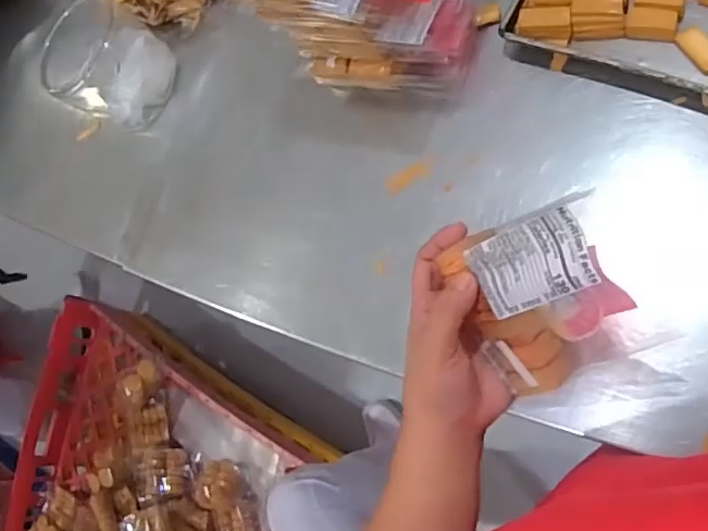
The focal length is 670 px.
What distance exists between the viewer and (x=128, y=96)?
0.647 m

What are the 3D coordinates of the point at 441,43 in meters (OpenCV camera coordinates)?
(0.052, -0.154, 0.449)

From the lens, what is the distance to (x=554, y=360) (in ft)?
1.250

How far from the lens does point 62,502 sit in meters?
1.469

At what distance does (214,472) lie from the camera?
48.30 inches

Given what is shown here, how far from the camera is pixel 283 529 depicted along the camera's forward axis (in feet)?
2.992

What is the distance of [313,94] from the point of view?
0.577m

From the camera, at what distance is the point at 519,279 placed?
1.160 ft

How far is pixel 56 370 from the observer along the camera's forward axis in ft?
5.458

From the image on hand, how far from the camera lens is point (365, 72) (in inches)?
19.20
